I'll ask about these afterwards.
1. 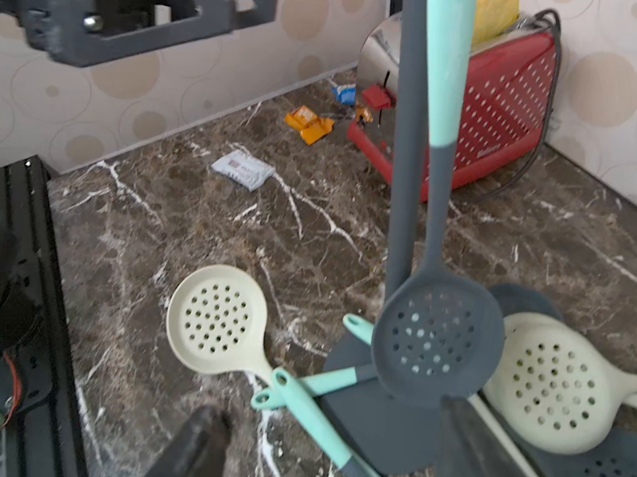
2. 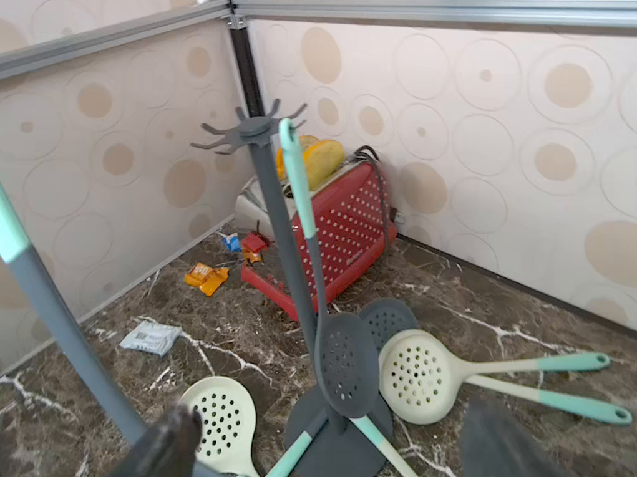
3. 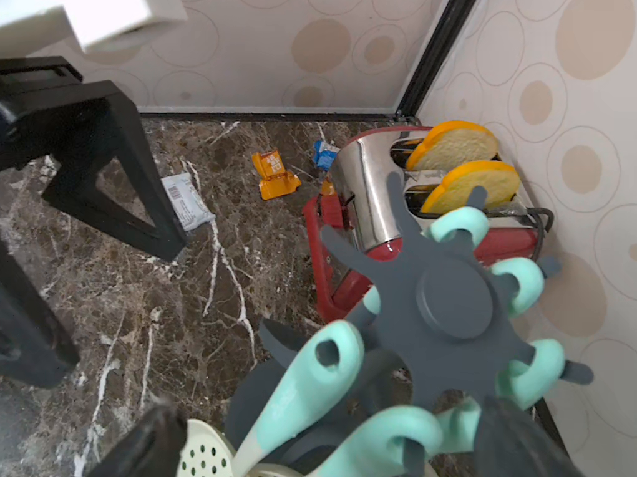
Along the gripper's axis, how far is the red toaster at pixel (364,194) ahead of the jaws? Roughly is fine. 0.35 meters
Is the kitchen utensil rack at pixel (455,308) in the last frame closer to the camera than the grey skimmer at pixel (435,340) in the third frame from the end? yes
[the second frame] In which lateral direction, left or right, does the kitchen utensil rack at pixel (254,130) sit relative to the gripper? left
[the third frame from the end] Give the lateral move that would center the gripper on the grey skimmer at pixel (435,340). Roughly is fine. right by 0.08 meters
